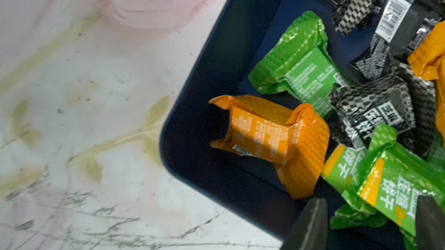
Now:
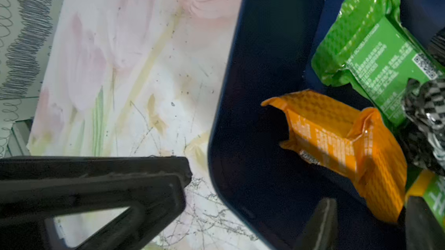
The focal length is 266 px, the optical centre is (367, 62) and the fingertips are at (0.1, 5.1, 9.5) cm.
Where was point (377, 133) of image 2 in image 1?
[305, 125]
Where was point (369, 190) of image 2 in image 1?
[291, 173]
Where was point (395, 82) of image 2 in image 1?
[320, 91]
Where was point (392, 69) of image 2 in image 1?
[319, 82]
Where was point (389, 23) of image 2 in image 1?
[320, 51]
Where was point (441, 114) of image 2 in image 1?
[351, 106]
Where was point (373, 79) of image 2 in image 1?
[304, 88]
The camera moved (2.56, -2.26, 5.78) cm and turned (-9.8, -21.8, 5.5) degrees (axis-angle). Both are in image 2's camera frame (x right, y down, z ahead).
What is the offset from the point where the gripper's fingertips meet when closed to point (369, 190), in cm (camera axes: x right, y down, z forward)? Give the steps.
Match in image 1: (291, 173)
Lens distortion: small
Corrected for the turn = (291, 173) rotated by (9.8, 21.8, -5.5) degrees = (404, 122)
Parallax in y = 122 - 190 = -68 px
Pixels from centre = 122 - 62 = 60 px
Depth = (focal length * move down - pixels from centre * move ahead) / parallax = (266 * (-2.26) - 60 * 5.78) / (-68) = (-601.16 - 346.8) / (-68) = -947.96 / (-68) = 13.9 cm
Right of the camera: about 0.1 cm
Down from the camera: about 6.3 cm
From the fingertips = (right, down, depth) - fingertips = (0.1, 6.3, 13.9) - (0.1, 5.1, 9.5) = (0.0, 1.2, 4.4) cm
Between the fingers? no
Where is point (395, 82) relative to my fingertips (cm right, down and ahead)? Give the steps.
Match in image 1: (320, 91)
Lens distortion: small
Corrected for the turn = (320, 91) rotated by (9.8, 21.8, -5.5) degrees = (423, 44)
Parallax in y = 44 - 82 = -38 px
Pixels from centre = 44 - 62 = -18 px
Depth = (focal length * move down - pixels from centre * move ahead) / parallax = (266 * (-2.26) - (-18) * 5.78) / (-38) = (-601.16 - (-104.04)) / (-38) = -497.12 / (-38) = 13.1 cm
Right of the camera = (x - centre x) * depth / focal length = (395 - 367) * 13.1 / 266 = 1.4 cm
Down from the camera = (y - centre y) * depth / focal length = (82 - 62) * 13.1 / 266 = 1.0 cm
From the fingertips = (right, down, depth) - fingertips = (1.4, 1.0, 13.1) - (0.1, 5.1, 9.5) = (1.3, -4.1, 3.6) cm
Between the fingers? no
